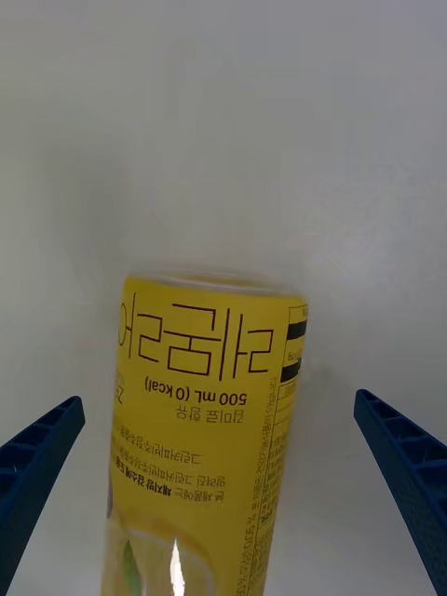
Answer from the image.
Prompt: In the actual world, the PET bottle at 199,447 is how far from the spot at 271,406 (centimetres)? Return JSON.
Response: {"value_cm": 2.3}

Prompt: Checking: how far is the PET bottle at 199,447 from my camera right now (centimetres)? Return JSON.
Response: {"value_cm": 10.2}

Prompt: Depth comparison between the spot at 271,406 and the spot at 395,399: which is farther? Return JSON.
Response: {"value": "spot at 395,399"}

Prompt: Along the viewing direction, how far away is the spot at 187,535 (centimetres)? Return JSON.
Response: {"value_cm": 10.7}

